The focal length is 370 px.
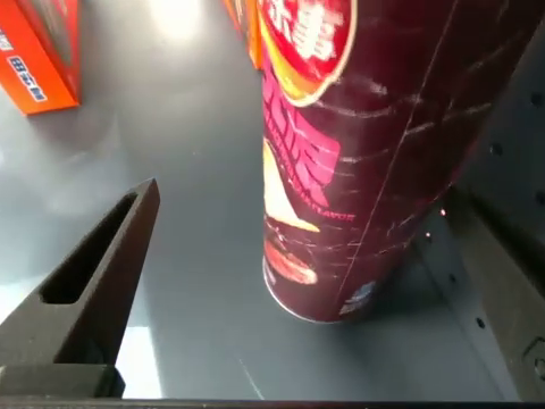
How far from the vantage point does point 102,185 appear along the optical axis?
9.82 inches

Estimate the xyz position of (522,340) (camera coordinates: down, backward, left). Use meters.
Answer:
(0.030, -0.081, -0.056)

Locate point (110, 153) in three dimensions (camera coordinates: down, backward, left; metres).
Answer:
(-0.036, -0.264, 0.115)

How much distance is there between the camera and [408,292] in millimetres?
209

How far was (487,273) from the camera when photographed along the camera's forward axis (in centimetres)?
9.5

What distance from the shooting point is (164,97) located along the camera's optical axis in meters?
0.29

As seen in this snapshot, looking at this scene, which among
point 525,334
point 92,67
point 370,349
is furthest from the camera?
point 92,67

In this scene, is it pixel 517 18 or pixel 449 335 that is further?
pixel 449 335

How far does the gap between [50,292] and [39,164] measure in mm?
219

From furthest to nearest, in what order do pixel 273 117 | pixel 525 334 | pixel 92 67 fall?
1. pixel 92 67
2. pixel 273 117
3. pixel 525 334

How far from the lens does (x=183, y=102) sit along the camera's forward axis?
0.957 ft

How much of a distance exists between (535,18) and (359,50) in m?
0.03

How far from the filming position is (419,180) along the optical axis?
0.305 feet

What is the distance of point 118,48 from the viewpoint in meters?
0.33

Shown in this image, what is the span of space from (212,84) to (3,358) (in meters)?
0.27

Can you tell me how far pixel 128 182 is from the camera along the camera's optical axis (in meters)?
0.25

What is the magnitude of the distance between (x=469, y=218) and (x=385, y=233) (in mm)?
24

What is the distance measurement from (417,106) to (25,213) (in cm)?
25.1

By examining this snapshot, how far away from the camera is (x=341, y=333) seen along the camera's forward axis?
200mm

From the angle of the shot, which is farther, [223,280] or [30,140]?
[30,140]

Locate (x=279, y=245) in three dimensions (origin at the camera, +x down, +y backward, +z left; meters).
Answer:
(0.017, -0.149, -0.003)

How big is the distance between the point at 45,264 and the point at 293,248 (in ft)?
0.54

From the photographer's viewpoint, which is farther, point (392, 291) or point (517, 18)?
point (392, 291)
